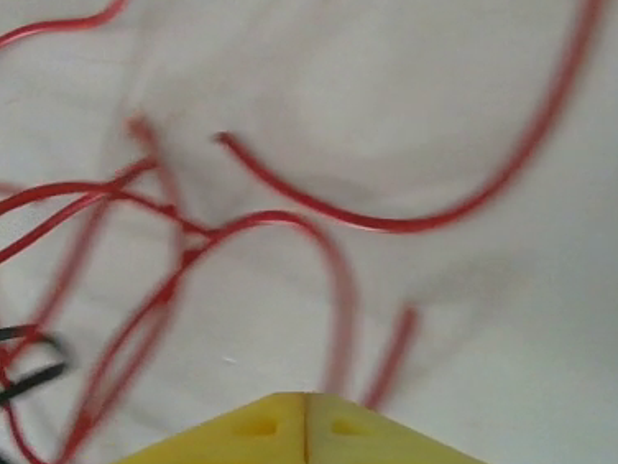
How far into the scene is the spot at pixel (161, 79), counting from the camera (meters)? around 0.174 m
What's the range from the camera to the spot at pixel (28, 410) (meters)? around 0.207 m
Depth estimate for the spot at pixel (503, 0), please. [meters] around 0.130 m
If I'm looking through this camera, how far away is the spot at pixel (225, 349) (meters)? around 0.168 m
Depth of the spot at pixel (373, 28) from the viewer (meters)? around 0.144 m
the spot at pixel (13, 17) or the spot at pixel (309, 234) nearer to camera the spot at pixel (309, 234)
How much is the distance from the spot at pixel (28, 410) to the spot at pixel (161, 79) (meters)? around 0.115 m
